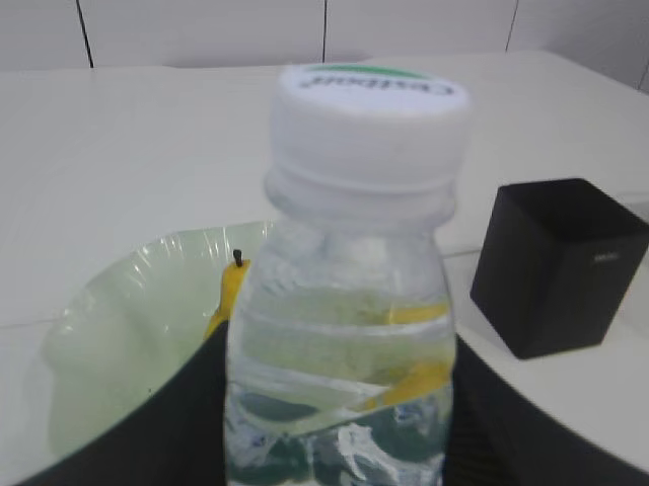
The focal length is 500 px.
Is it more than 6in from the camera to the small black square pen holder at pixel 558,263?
Yep
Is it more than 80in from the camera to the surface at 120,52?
Nope
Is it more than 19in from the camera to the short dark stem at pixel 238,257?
Nope
